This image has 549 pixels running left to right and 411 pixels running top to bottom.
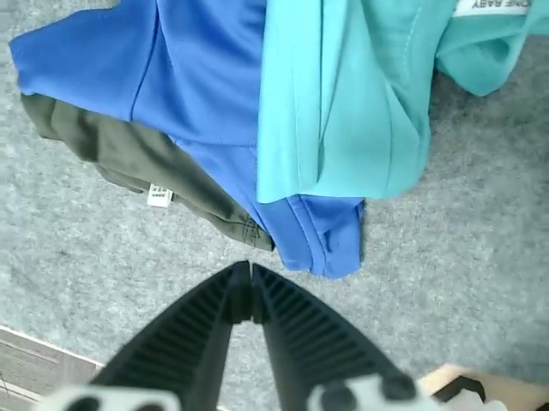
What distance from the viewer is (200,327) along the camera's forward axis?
0.098m

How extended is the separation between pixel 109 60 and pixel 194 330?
0.472 feet

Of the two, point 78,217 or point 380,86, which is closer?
point 380,86

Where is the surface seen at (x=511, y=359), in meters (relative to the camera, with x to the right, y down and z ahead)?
(0.148, 0.095, 0.240)

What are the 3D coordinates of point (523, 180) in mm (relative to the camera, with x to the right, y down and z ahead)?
(142, -15, 221)

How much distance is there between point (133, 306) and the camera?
0.919ft

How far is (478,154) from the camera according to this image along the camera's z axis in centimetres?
22.2

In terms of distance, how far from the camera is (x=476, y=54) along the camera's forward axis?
0.188 m

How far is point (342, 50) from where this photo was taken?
0.499 ft

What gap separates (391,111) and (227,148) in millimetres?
77

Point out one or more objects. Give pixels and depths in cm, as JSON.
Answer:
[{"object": "olive shirt", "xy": [136, 159], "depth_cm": 21.9}, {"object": "blue shirt", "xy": [198, 94], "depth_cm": 17.6}, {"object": "teal shirt", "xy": [343, 110], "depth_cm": 16.7}]

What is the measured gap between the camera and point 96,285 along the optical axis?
0.921ft

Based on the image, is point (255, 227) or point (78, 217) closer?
point (255, 227)

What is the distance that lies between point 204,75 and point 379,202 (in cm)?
12.8

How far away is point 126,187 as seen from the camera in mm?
250

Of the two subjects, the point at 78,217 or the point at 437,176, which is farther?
the point at 78,217

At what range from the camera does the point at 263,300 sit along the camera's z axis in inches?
4.44
